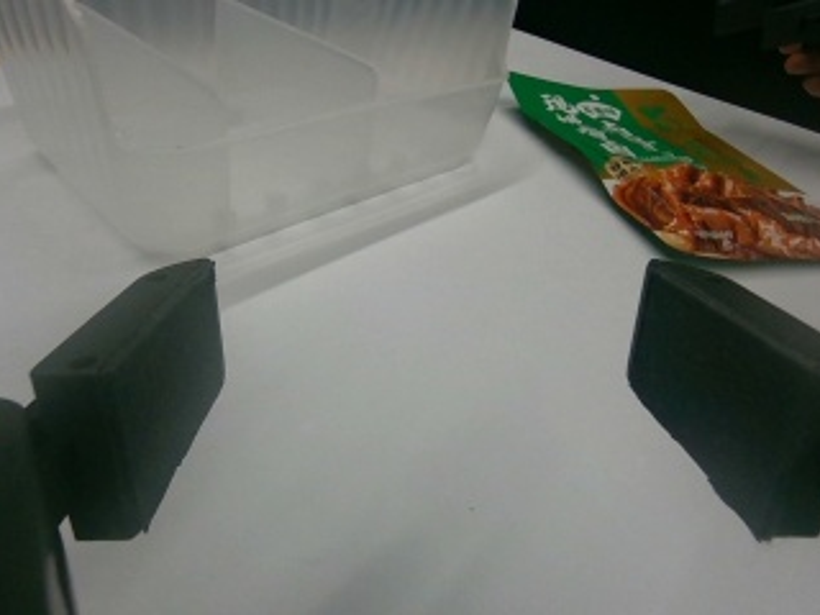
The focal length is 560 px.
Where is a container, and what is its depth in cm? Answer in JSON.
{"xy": [319, 129], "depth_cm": 22.8}
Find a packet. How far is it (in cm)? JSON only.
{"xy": [713, 203], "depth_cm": 31.6}
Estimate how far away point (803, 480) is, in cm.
7.2
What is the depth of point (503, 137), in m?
0.386
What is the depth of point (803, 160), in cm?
46.0
